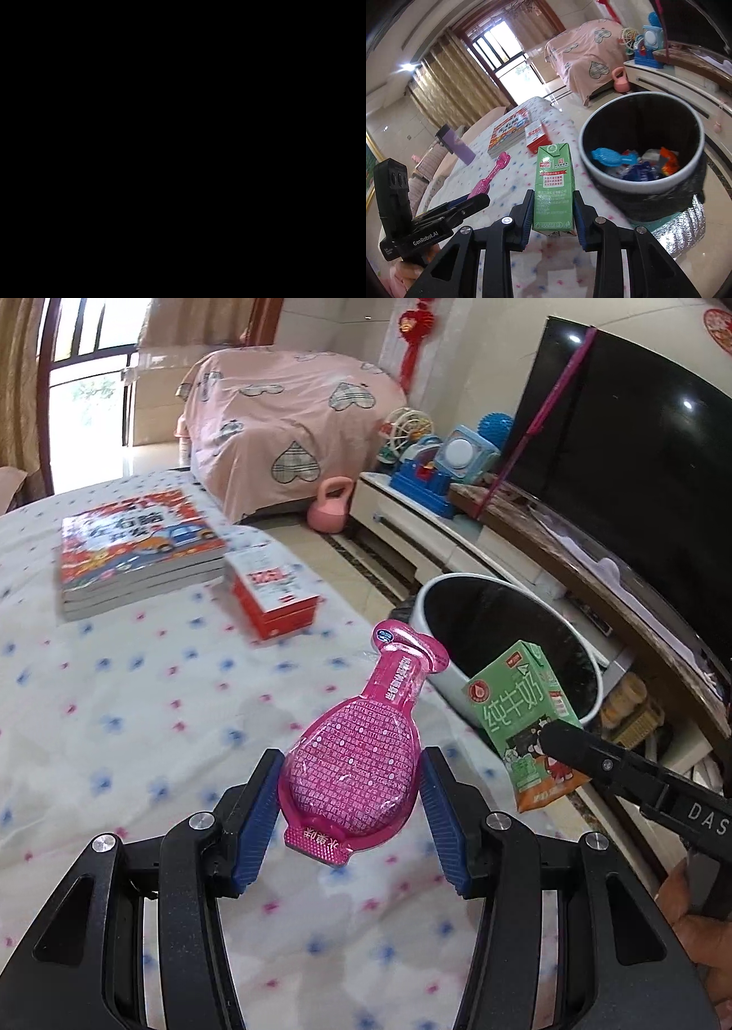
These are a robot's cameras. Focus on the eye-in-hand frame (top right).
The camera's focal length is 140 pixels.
In camera coordinates, the surface at column 649, row 74 has a depth of 69 centimeters.
Comparing the green milk carton at pixel column 553, row 183 and the surface at column 474, row 220, the more distant object is the surface at column 474, row 220.
A straight line from the green milk carton at pixel column 553, row 183 to the surface at column 474, row 220 would be 26 centimeters long.
Of the surface at column 450, row 228 and the surface at column 577, row 272, the more remote from the camera is the surface at column 577, row 272.
The distance of the surface at column 534, row 202 from the surface at column 450, row 228 is about 8 centimeters.
